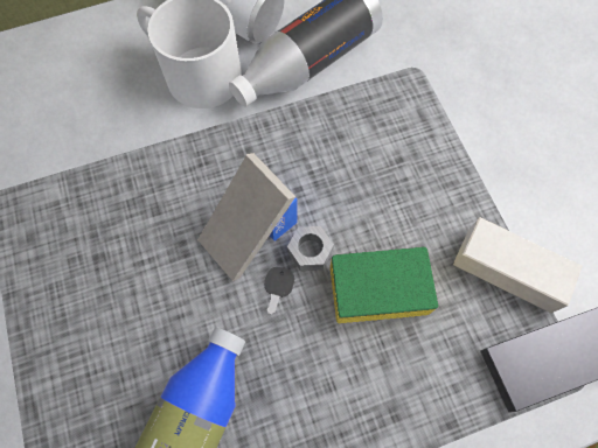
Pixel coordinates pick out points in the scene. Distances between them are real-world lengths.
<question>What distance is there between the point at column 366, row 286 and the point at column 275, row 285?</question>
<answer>8.9 cm</answer>
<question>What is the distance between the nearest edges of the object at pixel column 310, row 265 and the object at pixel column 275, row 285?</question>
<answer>0.7 cm</answer>
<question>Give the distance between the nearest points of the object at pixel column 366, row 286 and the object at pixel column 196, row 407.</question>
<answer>8.5 cm</answer>
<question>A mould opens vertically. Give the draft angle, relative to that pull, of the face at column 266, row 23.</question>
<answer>0 degrees</answer>
